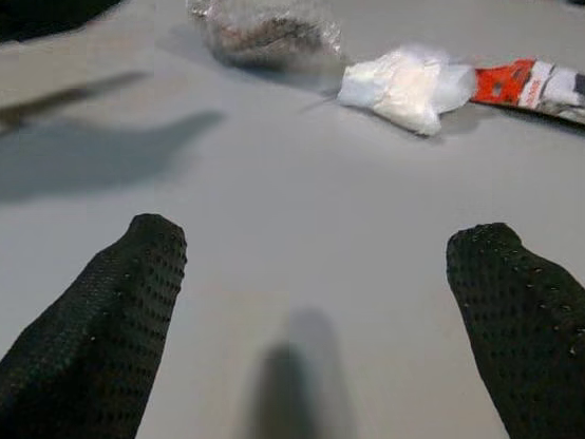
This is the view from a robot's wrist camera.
What's the extra depth of the wrapper located at (x=563, y=86) beyond point (x=59, y=407)? Answer in a sentence. -> The distance from the camera to the wrapper located at (x=563, y=86) minus the distance to point (x=59, y=407) comes out to 22.9 cm.
Quick one: the tissue located at (x=406, y=86) or point (x=125, y=319), which is farther out from the camera? Answer in a sentence. -> For point (x=125, y=319) versus the tissue located at (x=406, y=86), the deeper object is the tissue located at (x=406, y=86).
Distance of point (x=519, y=154) from camera < 30 cm? (Y/N) -> Y.
is point (x=277, y=112) more distant from the lens than point (x=234, y=342)
(Y/N) -> Y.
Which has the larger depth value, point (x=162, y=307) or point (x=174, y=149)? Answer in a sentence. -> In terms of distance to the camera, between point (x=162, y=307) and point (x=174, y=149) the larger belongs to point (x=174, y=149).
What's the distance between point (x=519, y=154) and the tissue located at (x=406, y=86)? Answer in a sentence. -> The Euclidean distance from point (x=519, y=154) to the tissue located at (x=406, y=86) measures 7.3 cm.
How far are point (x=59, y=407) and the wrapper located at (x=563, y=86) from each other? Answer in a sentence. -> The vector from point (x=59, y=407) to the wrapper located at (x=563, y=86) has a length of 33.3 cm.
